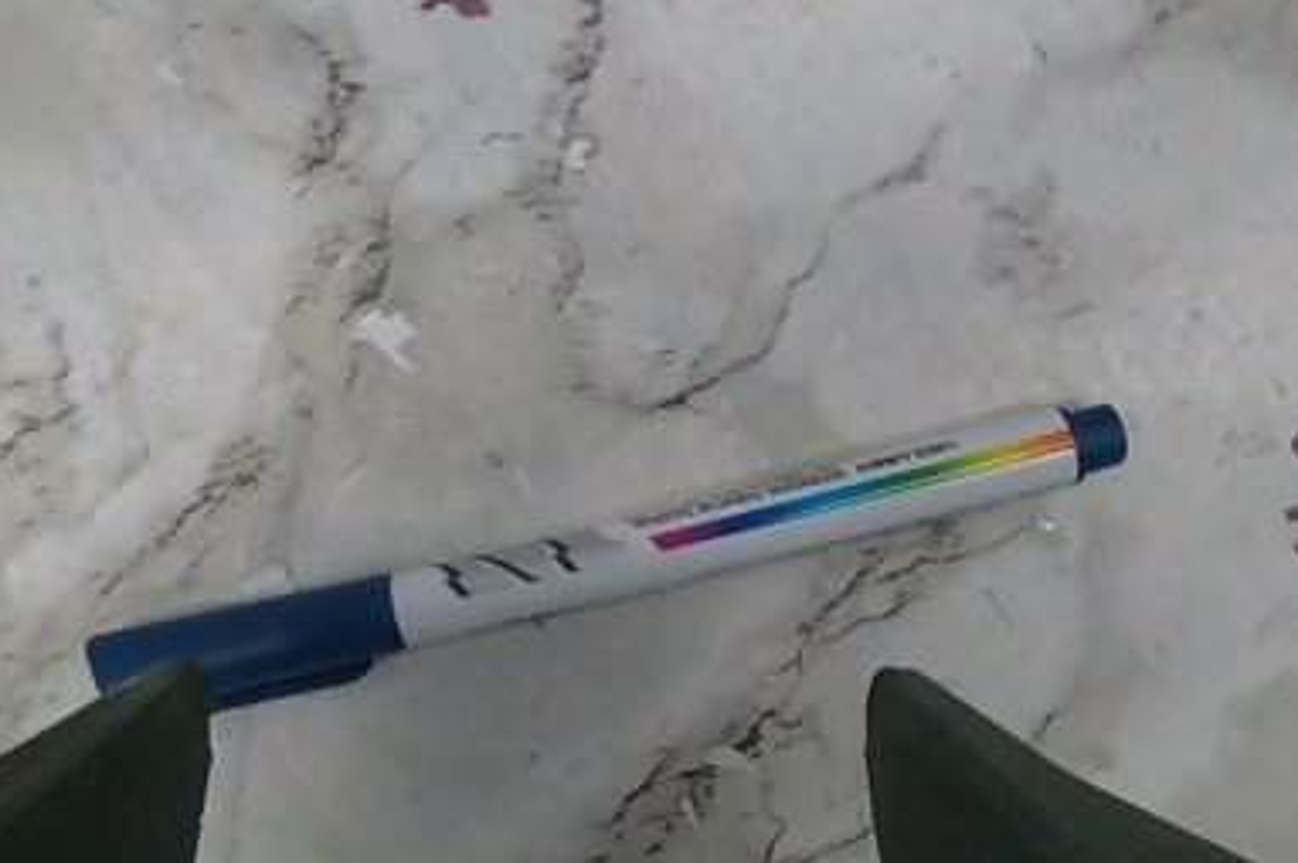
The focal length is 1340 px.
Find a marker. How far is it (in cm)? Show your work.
Location: (307, 640)
Endpoints: (98, 689), (1121, 438)
Span in pixels = √((1121 - 98)² + (689 - 438)²) = 1053 px
True span ≈ 14.6 cm
Depth = focal length · true span / span in pixels = 1340 · 14.6 / 1053 = 18.6 cm
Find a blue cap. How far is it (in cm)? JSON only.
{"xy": [1102, 436], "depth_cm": 18.3}
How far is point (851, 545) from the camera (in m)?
0.19
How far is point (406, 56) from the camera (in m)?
0.18
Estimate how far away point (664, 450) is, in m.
0.18
